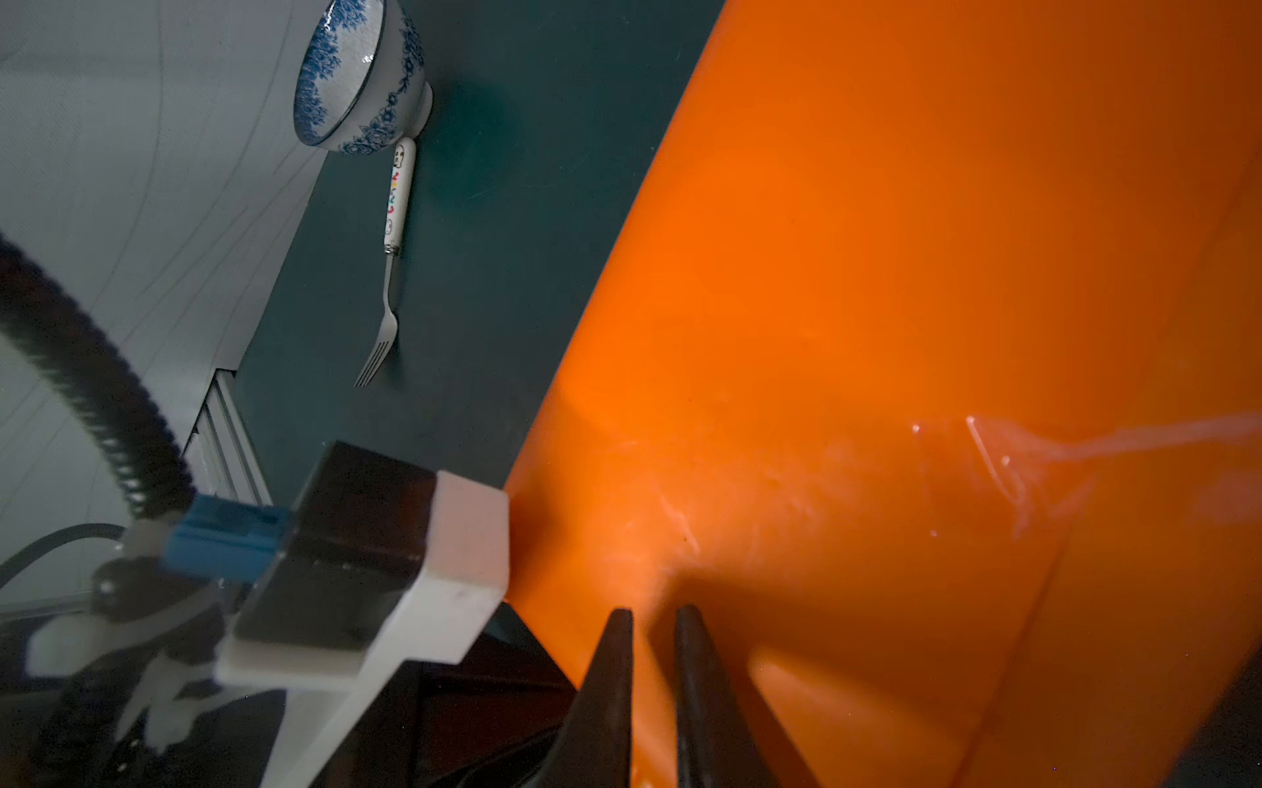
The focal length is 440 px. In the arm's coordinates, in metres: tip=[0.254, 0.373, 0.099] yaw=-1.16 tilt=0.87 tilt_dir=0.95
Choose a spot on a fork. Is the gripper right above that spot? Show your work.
Fork: at (405, 152)
Going straight down, the gripper lands at: (659, 624)
Error right in the picture ≈ -0.249 m
Error up in the picture ≈ 0.264 m
Picture right, in the arm's axes = (cos(yaw), sin(yaw)) = (cos(-1.16), sin(-1.16)) = (0.399, -0.917)
Picture up, in the arm's axes = (-sin(yaw), cos(yaw)) = (0.917, 0.399)
Move = error right × picture right + error up × picture up = -0.249 × (0.399, -0.917) + 0.264 × (0.917, 0.399) = (0.143, 0.334) m
Target = tip + move = (0.254, 0.373) + (0.143, 0.334) = (0.397, 0.707) m
Length of the move = √(0.143² + 0.334²) = 0.363 m
Lined up (within 0.02 m)? 0.363 ≥ 0.02, so no
